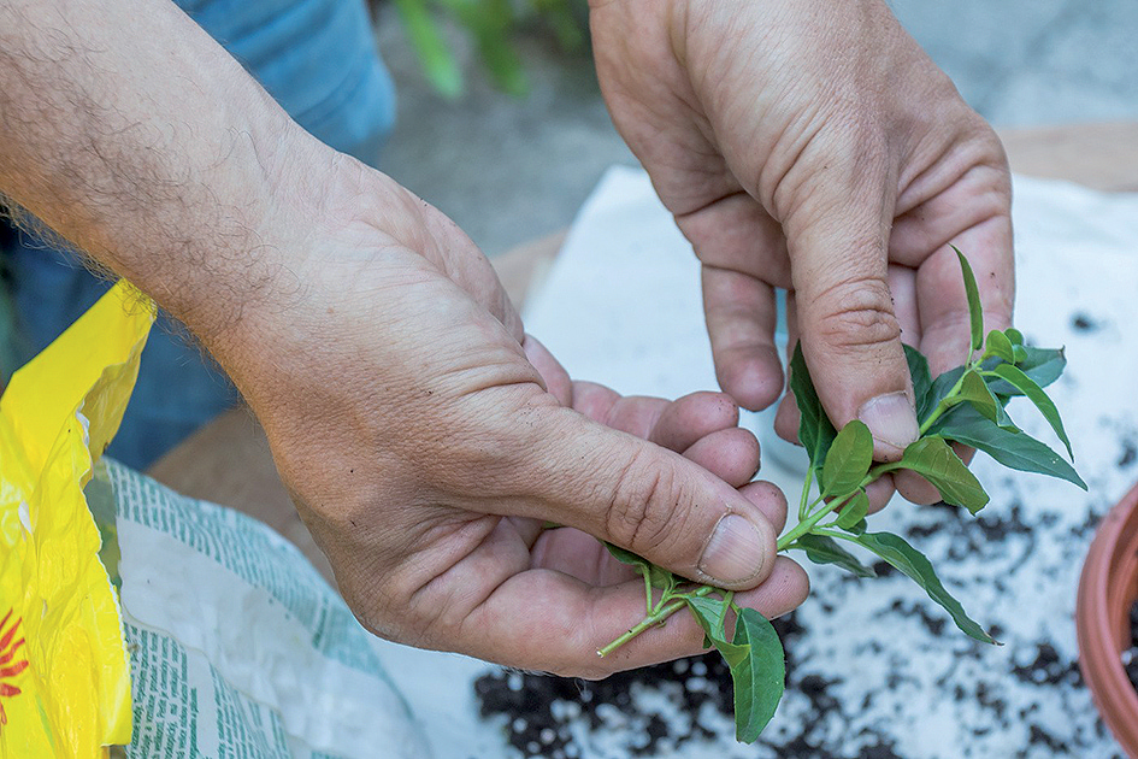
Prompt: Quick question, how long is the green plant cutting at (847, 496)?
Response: The span of the green plant cutting at (847, 496) along its longest direction is 13.0 cm.

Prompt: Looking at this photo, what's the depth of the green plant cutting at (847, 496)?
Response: The green plant cutting at (847, 496) has a depth from the camera of 38.7 cm.

